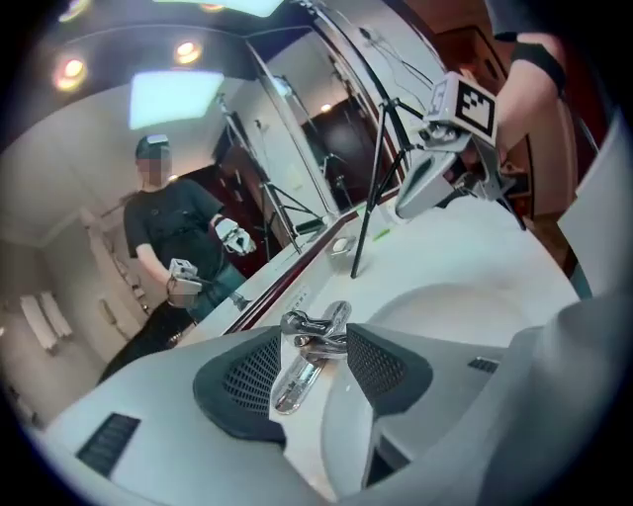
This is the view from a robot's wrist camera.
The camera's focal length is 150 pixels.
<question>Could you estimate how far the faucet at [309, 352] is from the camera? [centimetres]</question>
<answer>About 22.1 cm</answer>
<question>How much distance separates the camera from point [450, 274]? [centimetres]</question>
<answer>About 26.9 cm</answer>
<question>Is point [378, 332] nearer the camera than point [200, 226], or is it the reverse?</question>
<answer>Point [378, 332]</answer>
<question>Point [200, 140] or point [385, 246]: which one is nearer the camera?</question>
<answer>Point [385, 246]</answer>
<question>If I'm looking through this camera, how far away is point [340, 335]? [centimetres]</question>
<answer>About 20.3 cm</answer>
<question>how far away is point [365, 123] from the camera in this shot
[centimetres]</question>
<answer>About 64.0 cm</answer>
